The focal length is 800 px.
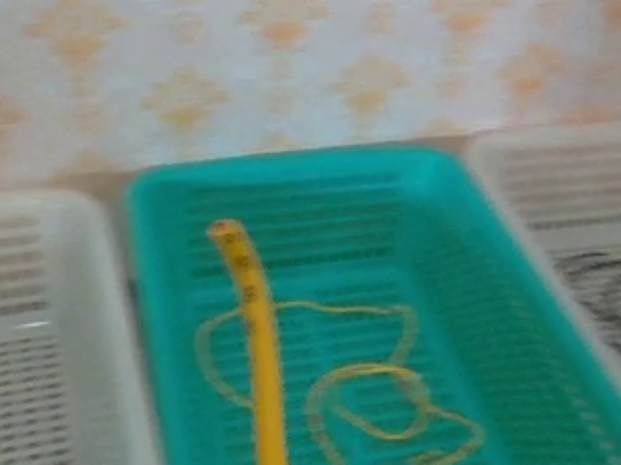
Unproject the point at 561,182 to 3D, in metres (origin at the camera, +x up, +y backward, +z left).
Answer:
(0.044, -0.708, -0.222)

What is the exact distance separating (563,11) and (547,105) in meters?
0.09

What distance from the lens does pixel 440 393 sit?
582 mm

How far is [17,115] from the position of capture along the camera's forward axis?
21.20 inches

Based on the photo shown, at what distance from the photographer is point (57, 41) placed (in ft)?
1.69

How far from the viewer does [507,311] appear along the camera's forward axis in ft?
1.82

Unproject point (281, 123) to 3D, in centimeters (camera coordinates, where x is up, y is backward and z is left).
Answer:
(8.4, -61.2, 2.3)

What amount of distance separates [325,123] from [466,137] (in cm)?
13.1

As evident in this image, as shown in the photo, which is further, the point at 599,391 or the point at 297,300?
the point at 297,300

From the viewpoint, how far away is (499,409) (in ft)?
1.81

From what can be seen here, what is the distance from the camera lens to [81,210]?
55.4 centimetres

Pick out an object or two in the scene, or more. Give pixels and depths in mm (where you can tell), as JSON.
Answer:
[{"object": "teal basket", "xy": [605, 459], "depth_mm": 457}, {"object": "yellow cable", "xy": [265, 399]}]

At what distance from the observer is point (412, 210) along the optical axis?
0.66 metres

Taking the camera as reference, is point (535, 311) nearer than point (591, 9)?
Yes

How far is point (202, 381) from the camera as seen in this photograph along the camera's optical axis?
0.57 m

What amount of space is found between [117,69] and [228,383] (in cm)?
23.4

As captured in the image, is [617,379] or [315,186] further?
[315,186]

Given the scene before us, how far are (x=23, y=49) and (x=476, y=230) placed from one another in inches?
13.48
